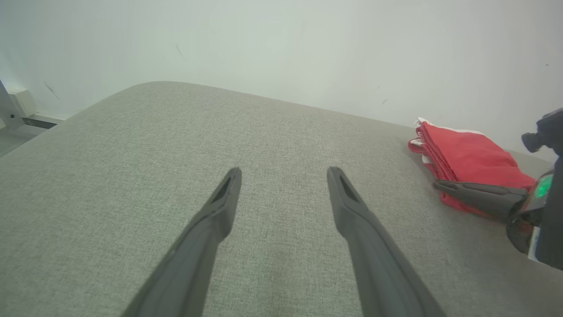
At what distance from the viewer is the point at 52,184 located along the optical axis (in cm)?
20.4

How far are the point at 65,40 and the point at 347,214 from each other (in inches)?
35.17

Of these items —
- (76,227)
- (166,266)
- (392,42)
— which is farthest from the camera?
(392,42)

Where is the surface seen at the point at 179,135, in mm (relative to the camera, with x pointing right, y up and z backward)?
(-138, 42, -286)

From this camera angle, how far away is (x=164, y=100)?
14.55 inches

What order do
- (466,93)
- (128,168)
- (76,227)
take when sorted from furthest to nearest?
1. (466,93)
2. (128,168)
3. (76,227)

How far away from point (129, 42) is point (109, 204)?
0.588 m

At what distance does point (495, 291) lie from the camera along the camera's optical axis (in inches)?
7.56

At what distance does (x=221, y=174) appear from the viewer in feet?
0.797

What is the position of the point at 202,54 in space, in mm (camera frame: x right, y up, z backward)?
(-217, 307, -572)

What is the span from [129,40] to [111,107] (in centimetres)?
35.9

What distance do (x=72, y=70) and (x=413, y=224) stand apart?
95.0cm

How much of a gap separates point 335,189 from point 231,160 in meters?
0.185

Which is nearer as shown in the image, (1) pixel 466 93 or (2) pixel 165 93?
(2) pixel 165 93

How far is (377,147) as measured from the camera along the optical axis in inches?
13.43

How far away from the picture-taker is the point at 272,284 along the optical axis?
17.2 centimetres

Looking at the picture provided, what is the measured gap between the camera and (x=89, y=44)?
571 mm

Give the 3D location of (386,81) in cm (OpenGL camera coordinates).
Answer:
(28.9, 23.5, -58.0)

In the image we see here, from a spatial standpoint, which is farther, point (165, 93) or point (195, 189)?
point (165, 93)

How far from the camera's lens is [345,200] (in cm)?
8.7

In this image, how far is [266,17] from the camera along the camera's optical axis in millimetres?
516

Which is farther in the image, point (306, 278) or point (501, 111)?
point (501, 111)

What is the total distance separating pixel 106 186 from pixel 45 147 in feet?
0.419
